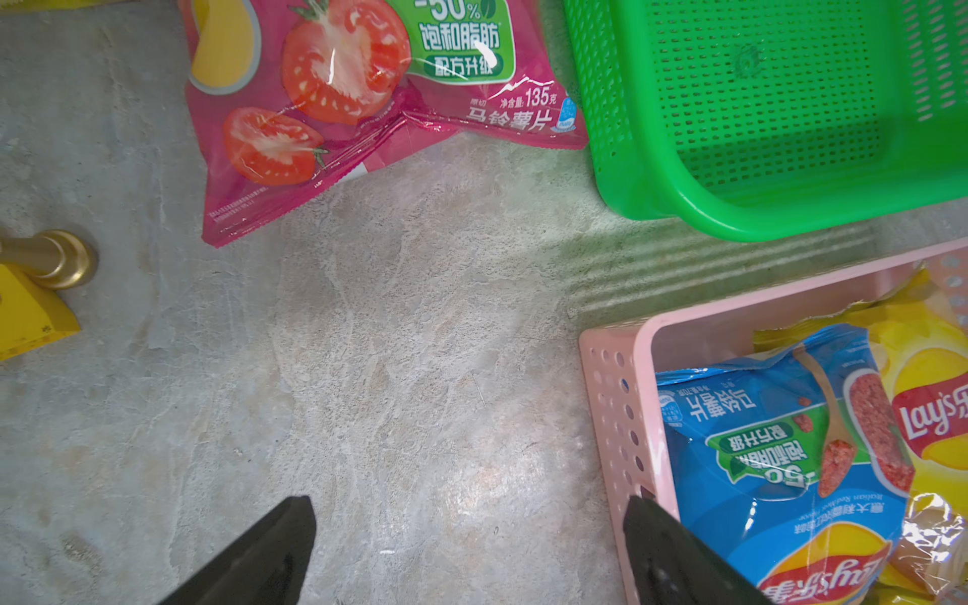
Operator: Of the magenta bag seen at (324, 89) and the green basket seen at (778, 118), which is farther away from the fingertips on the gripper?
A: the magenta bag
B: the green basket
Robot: B
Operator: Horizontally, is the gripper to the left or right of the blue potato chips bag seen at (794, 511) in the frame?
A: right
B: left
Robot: B
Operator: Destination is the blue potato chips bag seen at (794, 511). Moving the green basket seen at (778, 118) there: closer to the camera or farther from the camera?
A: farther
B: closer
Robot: B
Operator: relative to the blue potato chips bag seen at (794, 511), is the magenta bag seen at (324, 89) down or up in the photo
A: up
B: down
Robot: A
